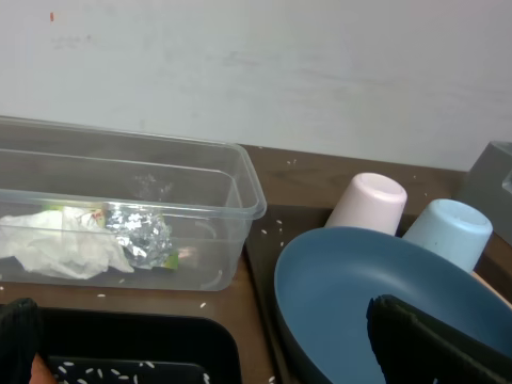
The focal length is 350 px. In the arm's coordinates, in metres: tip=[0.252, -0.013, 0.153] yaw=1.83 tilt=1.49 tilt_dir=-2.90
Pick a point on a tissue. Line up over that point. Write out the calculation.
Tissue: pixel (50, 245)
Where the gripper would land: below the image
Error right in the image ≈ -0.102 m
Error up in the image ≈ 0.145 m
Image right, in the arm's axes = (cos(yaw), sin(yaw)) = (cos(1.83), sin(1.83)) = (-0.256, 0.967)
Image up, in the arm's axes = (-sin(yaw), cos(yaw)) = (-0.967, -0.256)
Move = error right * image right + error up * image up = -0.102 * (-0.256, 0.967) + 0.145 * (-0.967, -0.256) = (-0.114, -0.136) m
Goal = tip + move = (0.252, -0.013) + (-0.114, -0.136) = (0.138, -0.149) m
Distance to move = sqrt((-0.114)^2 + (-0.136)^2) = 0.177 m
Already lined up (within 0.02 m)? 0.177 >= 0.02, so no
